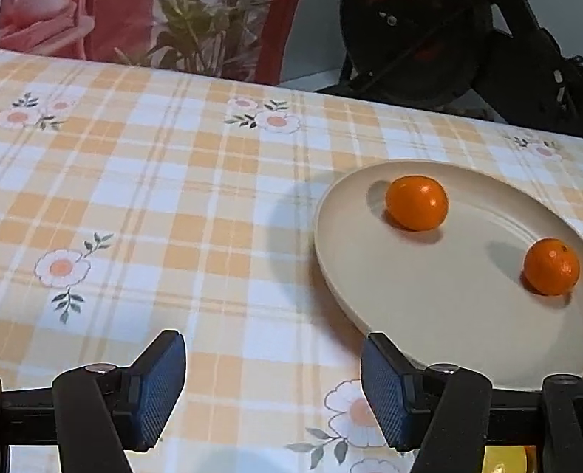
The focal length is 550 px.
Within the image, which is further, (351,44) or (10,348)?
(351,44)

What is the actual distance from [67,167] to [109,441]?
314 millimetres

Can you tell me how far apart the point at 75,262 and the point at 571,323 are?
0.970 feet

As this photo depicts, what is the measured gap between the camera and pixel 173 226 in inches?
12.92

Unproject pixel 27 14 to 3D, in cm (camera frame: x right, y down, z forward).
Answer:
(-32.0, -26.9, 58.0)

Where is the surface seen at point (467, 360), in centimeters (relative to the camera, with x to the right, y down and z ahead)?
(9.4, 6.7, 28.1)

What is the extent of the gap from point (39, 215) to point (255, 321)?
0.486ft

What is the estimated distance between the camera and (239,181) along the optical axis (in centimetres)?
37.5

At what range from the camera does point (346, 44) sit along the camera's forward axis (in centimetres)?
154.5

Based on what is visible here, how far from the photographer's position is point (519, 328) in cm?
30.4

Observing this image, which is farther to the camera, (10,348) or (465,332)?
(465,332)

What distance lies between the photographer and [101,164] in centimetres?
36.4

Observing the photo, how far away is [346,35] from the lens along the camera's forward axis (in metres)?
1.528

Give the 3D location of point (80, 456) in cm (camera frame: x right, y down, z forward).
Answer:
(-3.0, 3.2, 7.2)

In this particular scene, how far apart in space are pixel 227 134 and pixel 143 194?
0.327ft

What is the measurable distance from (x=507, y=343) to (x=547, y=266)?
0.059 metres

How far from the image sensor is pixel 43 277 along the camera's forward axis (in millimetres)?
278

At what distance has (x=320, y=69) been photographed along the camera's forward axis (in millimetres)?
1686

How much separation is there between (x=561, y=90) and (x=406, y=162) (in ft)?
2.989

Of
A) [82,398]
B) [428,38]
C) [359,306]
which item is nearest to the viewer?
[82,398]

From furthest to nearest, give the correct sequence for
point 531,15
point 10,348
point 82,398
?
point 531,15 > point 10,348 > point 82,398

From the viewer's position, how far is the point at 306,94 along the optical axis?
0.506 metres

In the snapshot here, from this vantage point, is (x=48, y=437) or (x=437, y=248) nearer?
(x=48, y=437)
